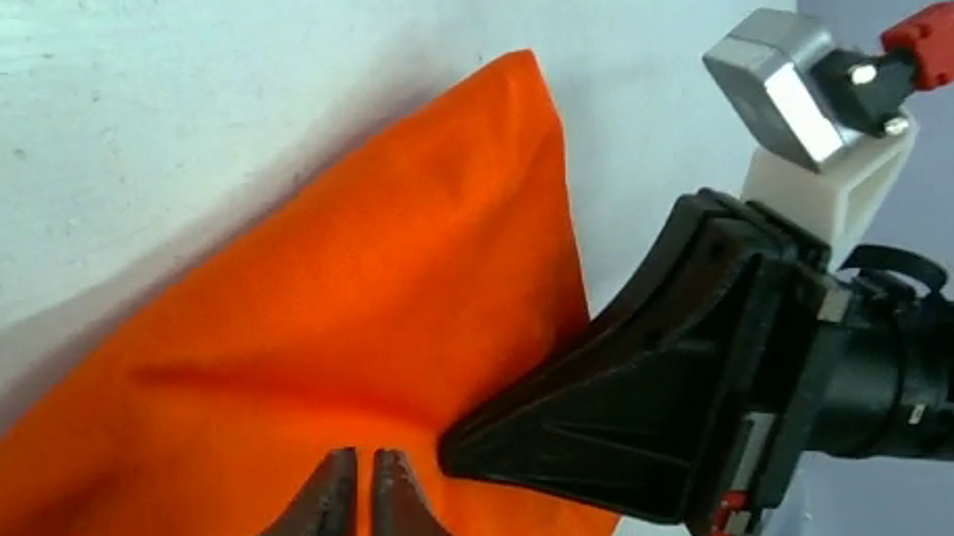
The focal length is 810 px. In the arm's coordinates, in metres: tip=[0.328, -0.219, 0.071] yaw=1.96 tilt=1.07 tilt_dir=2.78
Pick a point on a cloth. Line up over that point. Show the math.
Cloth: at (414, 277)
Going straight down, the gripper lands at: (200, 414)
Offset right in the picture ≈ 0.066 m
Offset up in the picture ≈ 0.026 m
Picture right, in the arm's axes = (cos(yaw), sin(yaw)) = (cos(1.96), sin(1.96)) = (-0.379, 0.925)
Picture up, in the arm's axes = (-sin(yaw), cos(yaw)) = (-0.925, -0.379)
Move = offset right × picture right + offset up × picture up = 0.066 × (-0.379, 0.925) + 0.026 × (-0.925, -0.379) = (-0.049, 0.051) m
Goal = tip + move = (0.328, -0.219) + (-0.049, 0.051) = (0.279, -0.168) m
Length of the move = √((-0.049)² + 0.051²) = 0.071 m
Already lined up (within 0.02 m)? 0.071 ≥ 0.02, so no
